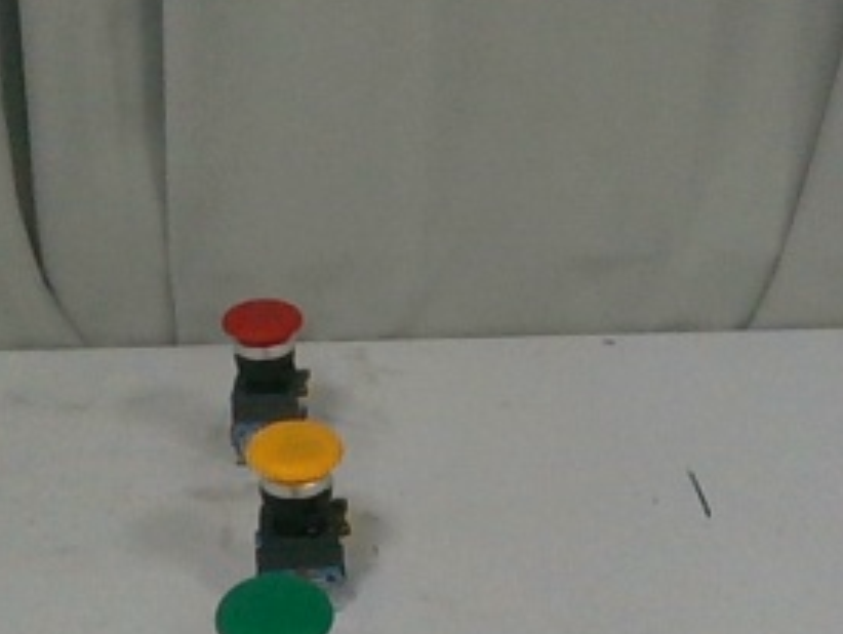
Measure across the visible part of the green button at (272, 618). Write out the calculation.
Actual size: about 3.7 cm
Edge pixels: (216, 618), (330, 618)
Apparent size = 330 - 216 = 114 px
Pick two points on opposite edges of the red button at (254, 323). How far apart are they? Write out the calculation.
Actual size: about 3.6 cm
Edge pixels: (223, 323), (299, 323)
Apparent size = 299 - 223 = 76 px
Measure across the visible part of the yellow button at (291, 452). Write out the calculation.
Actual size: about 3.8 cm
Edge pixels: (247, 452), (343, 452)
Apparent size = 343 - 247 = 96 px
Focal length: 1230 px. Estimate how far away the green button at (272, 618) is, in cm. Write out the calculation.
Distance from the camera = focal length * actual size / apparent size = 1230 * 3.7 / 114 = 39.9 cm
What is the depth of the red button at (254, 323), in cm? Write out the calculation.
Distance from the camera = focal length * actual size / apparent size = 1230 * 3.6 / 76 = 58.3 cm
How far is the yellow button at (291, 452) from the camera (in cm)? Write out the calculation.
Distance from the camera = focal length * actual size / apparent size = 1230 * 3.8 / 96 = 48.7 cm
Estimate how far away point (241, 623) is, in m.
0.397
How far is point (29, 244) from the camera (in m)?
0.662
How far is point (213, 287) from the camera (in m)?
0.686
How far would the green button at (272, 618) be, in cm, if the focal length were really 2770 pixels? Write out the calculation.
Distance from the camera = focal length * actual size / apparent size = 2770 * 3.7 / 114 = 89.9 cm
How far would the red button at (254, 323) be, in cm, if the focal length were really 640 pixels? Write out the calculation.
Distance from the camera = focal length * actual size / apparent size = 640 * 3.6 / 76 = 30.3 cm
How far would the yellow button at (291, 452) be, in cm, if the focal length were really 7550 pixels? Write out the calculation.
Distance from the camera = focal length * actual size / apparent size = 7550 * 3.8 / 96 = 298.9 cm
